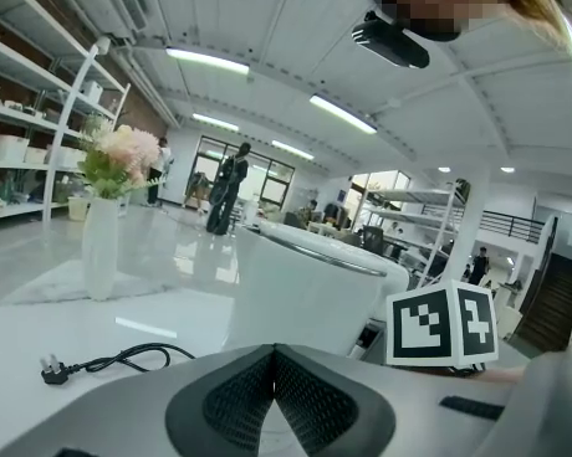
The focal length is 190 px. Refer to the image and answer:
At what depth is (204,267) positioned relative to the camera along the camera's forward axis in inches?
74.88

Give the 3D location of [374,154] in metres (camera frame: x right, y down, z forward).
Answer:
(2.237, -1.895, 4.454)

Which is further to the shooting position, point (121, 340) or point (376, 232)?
point (376, 232)

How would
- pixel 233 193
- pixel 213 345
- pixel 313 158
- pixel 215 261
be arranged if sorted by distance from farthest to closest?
1. pixel 313 158
2. pixel 233 193
3. pixel 215 261
4. pixel 213 345

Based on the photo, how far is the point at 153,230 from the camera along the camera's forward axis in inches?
97.63

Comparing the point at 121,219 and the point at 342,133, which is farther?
the point at 342,133

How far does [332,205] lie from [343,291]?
5.903 meters

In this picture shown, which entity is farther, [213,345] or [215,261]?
[215,261]

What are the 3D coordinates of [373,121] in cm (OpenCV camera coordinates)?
(161.8, -200.9, 314.3)

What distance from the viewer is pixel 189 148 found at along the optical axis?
4954 millimetres

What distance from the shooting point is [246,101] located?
12.515ft

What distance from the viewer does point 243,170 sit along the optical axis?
10.779 feet

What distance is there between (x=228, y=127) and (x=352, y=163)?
363.0cm

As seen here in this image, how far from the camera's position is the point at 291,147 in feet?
16.546

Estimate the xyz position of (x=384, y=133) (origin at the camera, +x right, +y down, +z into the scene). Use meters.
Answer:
(1.927, -1.887, 3.332)

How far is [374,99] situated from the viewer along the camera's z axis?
2610mm

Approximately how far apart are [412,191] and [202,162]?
205.41 inches

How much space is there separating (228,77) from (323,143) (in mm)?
2848

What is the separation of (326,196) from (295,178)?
1.114m

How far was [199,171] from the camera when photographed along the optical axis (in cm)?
505.5

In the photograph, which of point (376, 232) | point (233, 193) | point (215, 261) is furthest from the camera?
point (233, 193)

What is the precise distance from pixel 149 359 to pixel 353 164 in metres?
5.946

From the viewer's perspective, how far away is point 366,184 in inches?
232.81
